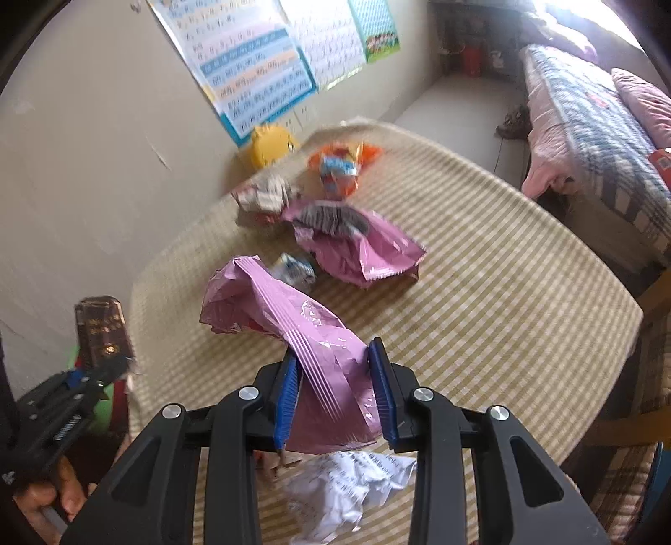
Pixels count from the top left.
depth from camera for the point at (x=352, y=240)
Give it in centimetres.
It's 20.6cm away.
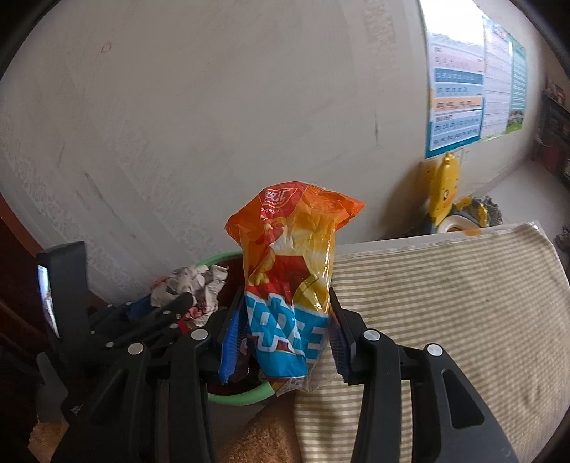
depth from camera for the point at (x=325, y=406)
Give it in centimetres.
It's 19.9cm away.
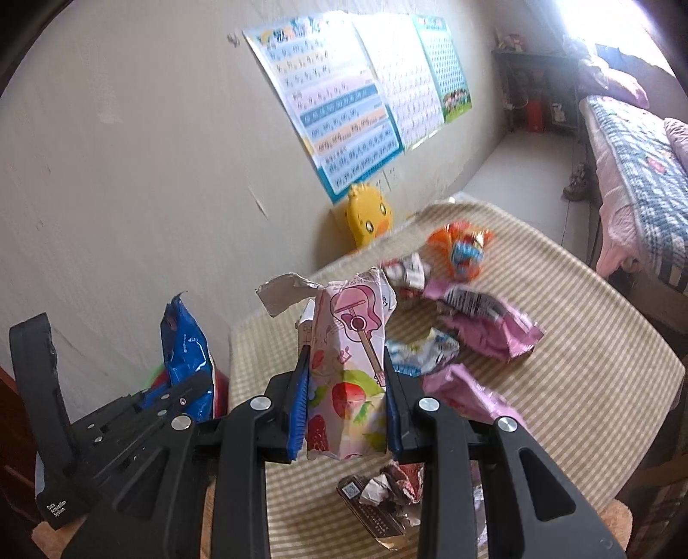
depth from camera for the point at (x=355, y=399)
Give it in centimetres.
It's 8.5cm away.
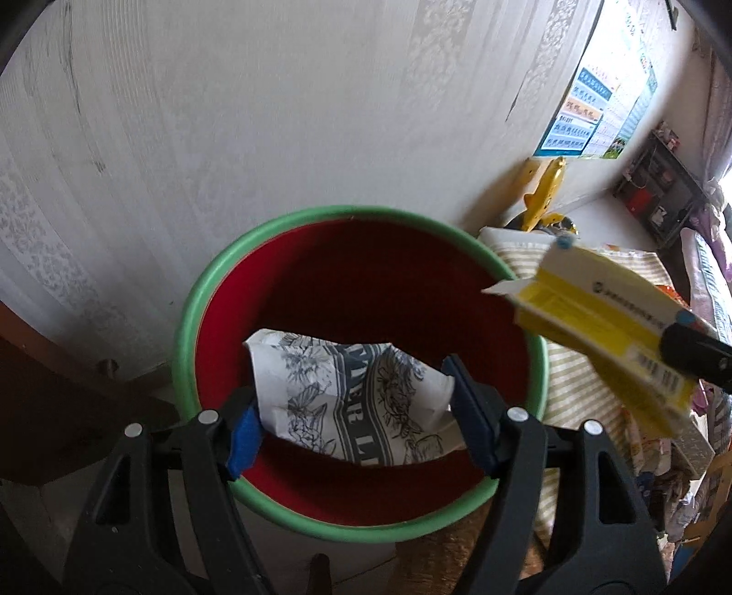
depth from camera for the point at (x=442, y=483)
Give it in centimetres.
It's 14.7cm away.
